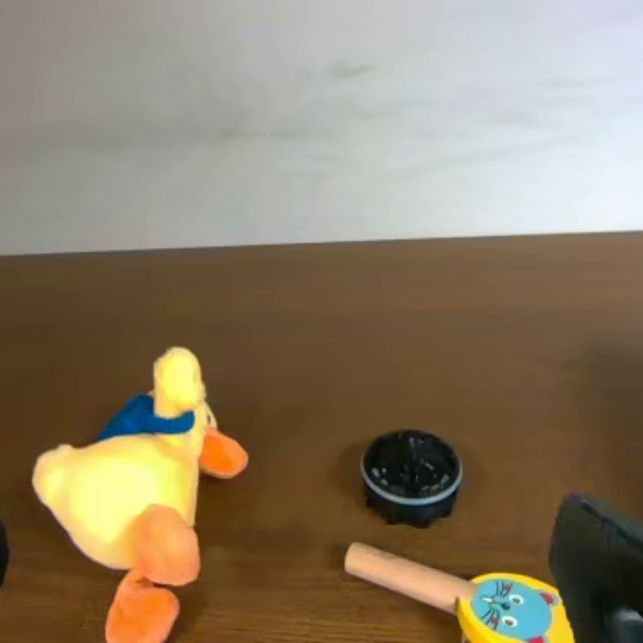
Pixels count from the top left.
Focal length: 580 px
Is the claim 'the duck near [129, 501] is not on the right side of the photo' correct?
Yes
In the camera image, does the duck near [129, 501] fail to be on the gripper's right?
Yes
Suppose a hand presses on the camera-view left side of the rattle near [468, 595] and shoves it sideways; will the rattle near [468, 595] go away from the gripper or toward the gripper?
Away from the gripper
